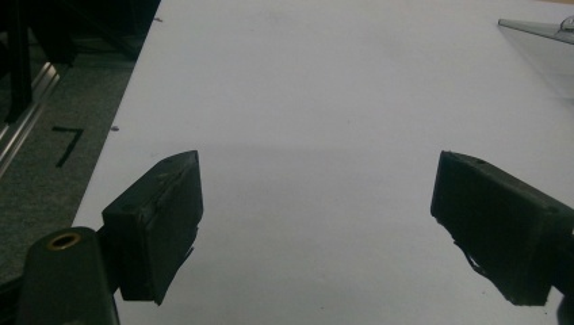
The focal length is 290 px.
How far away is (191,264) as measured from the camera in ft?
0.429

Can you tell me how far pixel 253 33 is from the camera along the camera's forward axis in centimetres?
25.5

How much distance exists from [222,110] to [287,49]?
9.2 centimetres

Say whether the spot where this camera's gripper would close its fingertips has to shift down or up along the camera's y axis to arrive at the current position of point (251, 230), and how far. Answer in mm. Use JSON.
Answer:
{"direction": "down", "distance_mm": 31}

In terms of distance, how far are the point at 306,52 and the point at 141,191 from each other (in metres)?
0.209

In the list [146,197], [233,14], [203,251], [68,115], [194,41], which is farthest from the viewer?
[68,115]

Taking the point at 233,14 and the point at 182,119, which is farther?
the point at 233,14

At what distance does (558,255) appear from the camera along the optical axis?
0.215 ft

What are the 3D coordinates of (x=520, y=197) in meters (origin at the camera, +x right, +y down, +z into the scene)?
(0.056, 0.008, 0.070)

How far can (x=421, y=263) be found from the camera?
14.5 centimetres

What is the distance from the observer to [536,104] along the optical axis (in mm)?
241

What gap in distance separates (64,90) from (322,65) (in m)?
1.420

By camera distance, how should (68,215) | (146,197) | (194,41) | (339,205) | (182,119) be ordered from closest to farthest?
(146,197), (339,205), (182,119), (194,41), (68,215)

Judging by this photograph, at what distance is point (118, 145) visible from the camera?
0.538 feet

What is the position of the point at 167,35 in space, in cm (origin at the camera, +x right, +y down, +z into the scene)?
(-9.7, -10.3, 23.7)

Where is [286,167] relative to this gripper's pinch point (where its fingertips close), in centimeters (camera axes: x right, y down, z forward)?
(-1.0, 0.1, 5.9)

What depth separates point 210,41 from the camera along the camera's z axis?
0.240 m

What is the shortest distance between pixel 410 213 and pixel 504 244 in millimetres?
89

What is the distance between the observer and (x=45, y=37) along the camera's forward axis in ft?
4.086

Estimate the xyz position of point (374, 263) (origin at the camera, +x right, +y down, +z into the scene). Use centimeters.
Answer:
(4.2, 4.9, 14.2)

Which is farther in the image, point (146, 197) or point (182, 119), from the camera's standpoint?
point (182, 119)

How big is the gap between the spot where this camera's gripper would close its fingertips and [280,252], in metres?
0.051

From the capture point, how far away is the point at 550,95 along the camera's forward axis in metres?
0.252

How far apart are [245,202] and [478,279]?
122 millimetres

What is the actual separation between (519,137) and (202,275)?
0.233 m

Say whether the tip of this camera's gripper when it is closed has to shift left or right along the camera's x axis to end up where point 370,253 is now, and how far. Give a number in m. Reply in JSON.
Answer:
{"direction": "right", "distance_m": 0.031}
